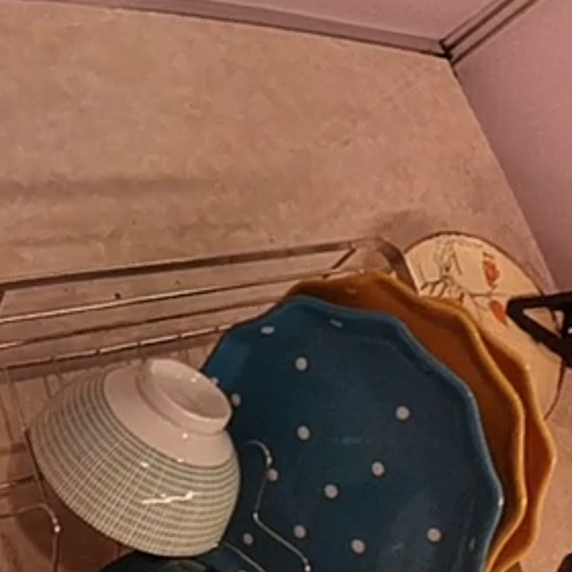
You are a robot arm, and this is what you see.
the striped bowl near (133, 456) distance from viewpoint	304 mm
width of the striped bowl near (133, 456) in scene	90 mm
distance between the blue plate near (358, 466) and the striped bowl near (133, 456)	119 mm
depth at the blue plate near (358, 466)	352 mm
